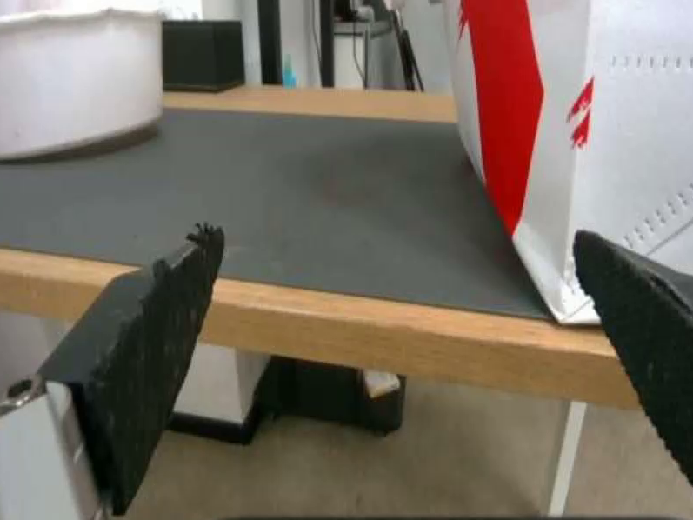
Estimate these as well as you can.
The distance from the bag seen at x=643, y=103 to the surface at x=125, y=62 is 0.457 m.
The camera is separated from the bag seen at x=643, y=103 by 0.190 m.
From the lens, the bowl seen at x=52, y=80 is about 0.398 m away.
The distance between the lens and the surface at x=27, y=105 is 0.410 m.
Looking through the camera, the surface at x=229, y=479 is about 1.162 m away.
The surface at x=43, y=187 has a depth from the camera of 0.399 m.
